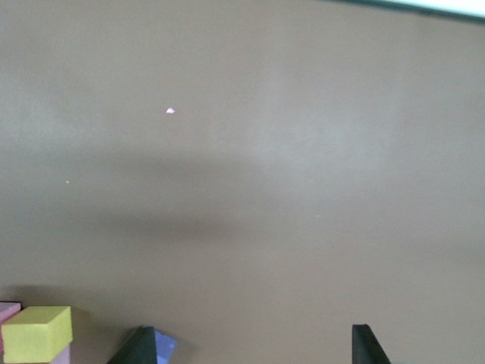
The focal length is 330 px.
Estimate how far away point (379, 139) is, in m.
0.520
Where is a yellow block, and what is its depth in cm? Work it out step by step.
Location: (37, 333)
Endpoints: (36, 306), (38, 362)
Span in pixels = sqrt((38 - 36)^2 + (362 - 306)^2) = 56 px
Actual span: about 8.3 cm
Distance = focal length * actual span / span in pixels = 330 * 8.3 / 56 = 48.9 cm
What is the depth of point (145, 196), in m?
0.507
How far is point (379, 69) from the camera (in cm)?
50.3
